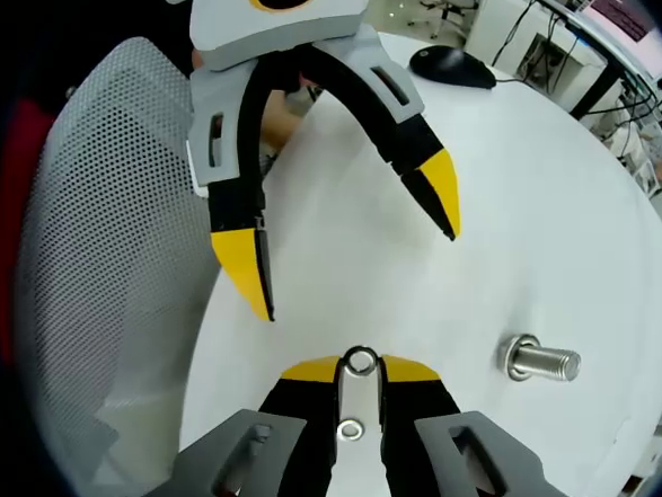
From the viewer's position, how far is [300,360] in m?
0.146

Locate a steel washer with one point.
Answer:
[361, 362]

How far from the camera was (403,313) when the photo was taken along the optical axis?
5.79 inches

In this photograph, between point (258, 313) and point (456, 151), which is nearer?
point (258, 313)

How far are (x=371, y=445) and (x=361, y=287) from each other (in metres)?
0.117

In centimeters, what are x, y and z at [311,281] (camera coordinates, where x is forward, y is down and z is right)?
(15.9, 2.2, -1.3)

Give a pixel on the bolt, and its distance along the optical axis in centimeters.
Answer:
[539, 362], 8.8 centimeters

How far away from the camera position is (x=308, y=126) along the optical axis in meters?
0.194

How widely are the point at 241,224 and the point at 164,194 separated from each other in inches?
4.33

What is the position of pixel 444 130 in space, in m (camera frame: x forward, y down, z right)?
(0.182, -0.110, 0.102)

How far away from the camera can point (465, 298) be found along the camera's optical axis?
0.475 feet

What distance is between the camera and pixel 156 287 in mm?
172

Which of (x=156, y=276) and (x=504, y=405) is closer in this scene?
(x=504, y=405)

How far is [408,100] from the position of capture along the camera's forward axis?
0.326 ft

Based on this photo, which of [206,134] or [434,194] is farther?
[434,194]

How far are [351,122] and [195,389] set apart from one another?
0.860 ft

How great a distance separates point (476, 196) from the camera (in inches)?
6.40

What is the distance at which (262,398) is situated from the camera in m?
0.141

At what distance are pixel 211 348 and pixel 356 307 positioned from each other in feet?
0.375
